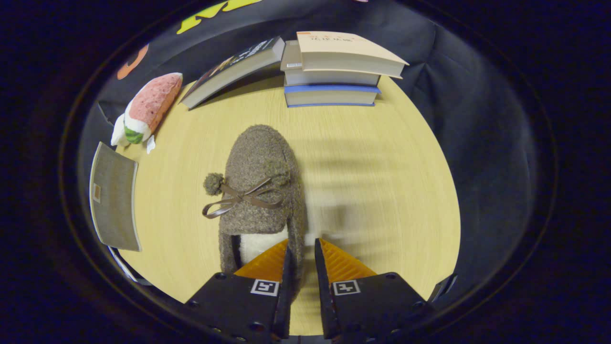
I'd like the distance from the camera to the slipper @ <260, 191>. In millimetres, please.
123mm
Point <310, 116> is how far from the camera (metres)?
0.239m
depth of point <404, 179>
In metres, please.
0.194m
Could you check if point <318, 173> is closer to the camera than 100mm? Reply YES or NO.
NO
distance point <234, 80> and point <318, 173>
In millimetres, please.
260mm
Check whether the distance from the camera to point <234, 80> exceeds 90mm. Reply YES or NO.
YES
